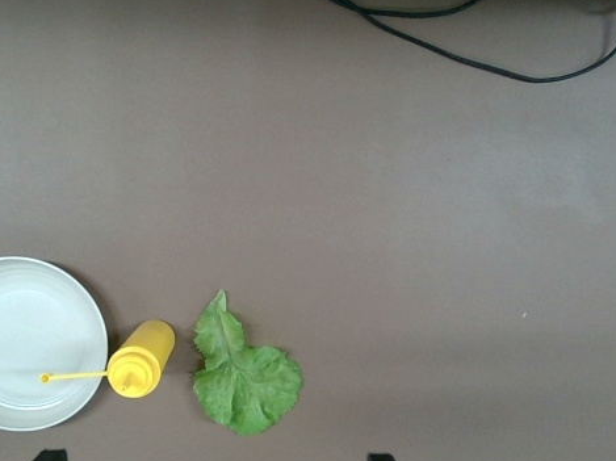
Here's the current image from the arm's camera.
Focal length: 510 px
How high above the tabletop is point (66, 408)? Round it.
2 cm
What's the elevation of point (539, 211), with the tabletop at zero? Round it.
0 cm
